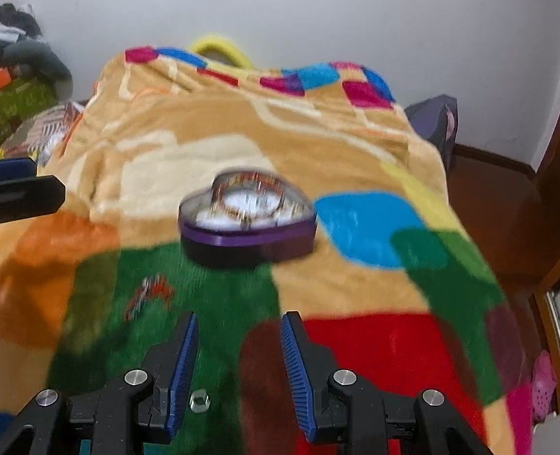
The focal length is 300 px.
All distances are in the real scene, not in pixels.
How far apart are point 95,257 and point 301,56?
1.404 metres

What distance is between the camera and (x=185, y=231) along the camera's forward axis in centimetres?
20.3

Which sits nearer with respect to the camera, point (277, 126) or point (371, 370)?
point (371, 370)

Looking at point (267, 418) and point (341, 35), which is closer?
point (267, 418)

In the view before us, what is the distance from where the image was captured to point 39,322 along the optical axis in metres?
0.145

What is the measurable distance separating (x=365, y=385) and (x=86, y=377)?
15.7 centimetres

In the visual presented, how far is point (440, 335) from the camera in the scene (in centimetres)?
17.3

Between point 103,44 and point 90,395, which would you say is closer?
point 90,395

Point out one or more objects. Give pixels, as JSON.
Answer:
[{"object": "small ring", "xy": [201, 399]}]

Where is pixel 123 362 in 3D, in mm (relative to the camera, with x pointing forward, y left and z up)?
(148, 91, -81)

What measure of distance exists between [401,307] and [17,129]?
1.549 meters

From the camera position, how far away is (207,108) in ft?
1.255

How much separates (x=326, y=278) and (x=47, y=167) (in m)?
0.648

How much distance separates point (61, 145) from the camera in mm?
539

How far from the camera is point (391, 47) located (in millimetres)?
1200

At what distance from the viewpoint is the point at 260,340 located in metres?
0.171

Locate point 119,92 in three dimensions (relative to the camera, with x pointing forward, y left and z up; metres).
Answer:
(0.572, 0.358, 0.323)

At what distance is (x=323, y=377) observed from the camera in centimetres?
7.8
